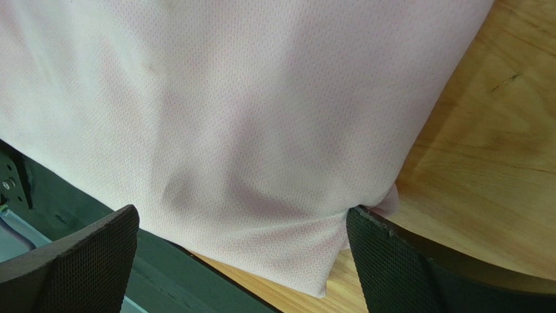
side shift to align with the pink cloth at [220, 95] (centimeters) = 1 to the left
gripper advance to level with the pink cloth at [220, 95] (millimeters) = 34
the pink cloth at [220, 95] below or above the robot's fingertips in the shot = above
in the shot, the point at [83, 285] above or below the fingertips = below
